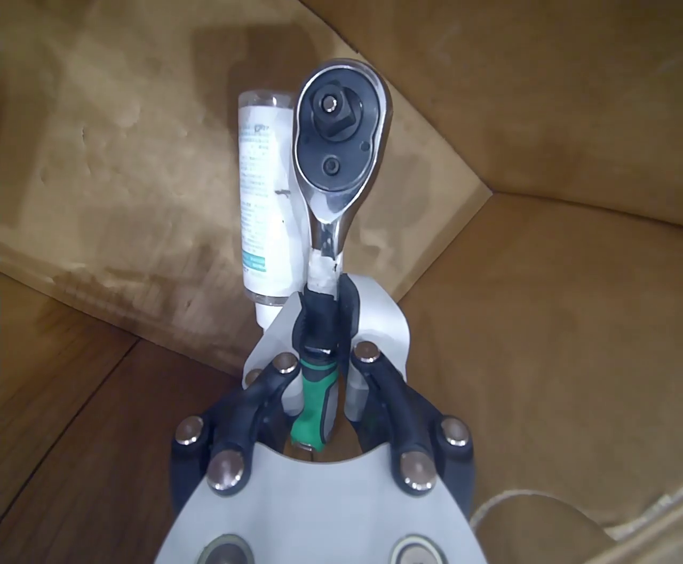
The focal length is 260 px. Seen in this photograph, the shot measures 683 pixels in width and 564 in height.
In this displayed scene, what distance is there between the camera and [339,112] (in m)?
0.081

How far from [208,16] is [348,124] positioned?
10.5 centimetres

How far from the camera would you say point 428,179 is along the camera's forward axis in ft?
0.538

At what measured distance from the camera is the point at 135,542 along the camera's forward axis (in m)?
0.108

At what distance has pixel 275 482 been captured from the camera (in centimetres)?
6.3

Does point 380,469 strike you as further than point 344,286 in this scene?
No

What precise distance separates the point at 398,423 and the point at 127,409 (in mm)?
165

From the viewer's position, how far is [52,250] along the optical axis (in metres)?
0.149

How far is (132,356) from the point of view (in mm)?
173

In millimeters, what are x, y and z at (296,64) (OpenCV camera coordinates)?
(-20, -114, 129)

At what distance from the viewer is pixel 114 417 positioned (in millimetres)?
141

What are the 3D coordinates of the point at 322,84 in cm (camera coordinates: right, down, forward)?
(-0.4, -6.5, 8.2)

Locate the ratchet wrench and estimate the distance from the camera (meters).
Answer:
(342, 133), 0.086 meters

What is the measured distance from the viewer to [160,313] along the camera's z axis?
0.587 feet

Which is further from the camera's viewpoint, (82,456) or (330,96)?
(82,456)

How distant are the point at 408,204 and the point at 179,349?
0.197 m

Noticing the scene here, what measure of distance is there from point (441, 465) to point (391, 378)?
0.025 metres

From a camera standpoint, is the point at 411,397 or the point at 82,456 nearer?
the point at 411,397
